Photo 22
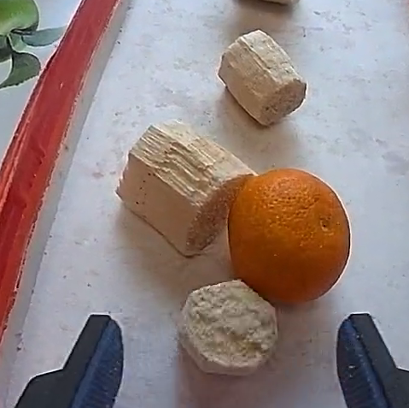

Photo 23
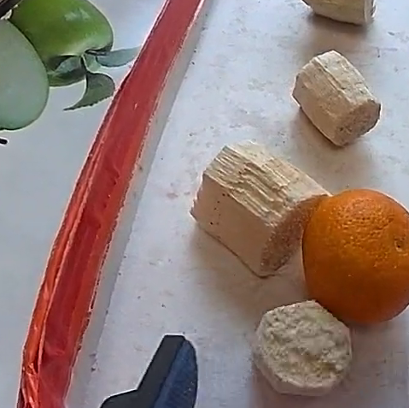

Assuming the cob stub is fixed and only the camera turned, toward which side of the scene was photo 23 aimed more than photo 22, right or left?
Left.
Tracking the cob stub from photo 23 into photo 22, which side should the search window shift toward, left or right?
Left.
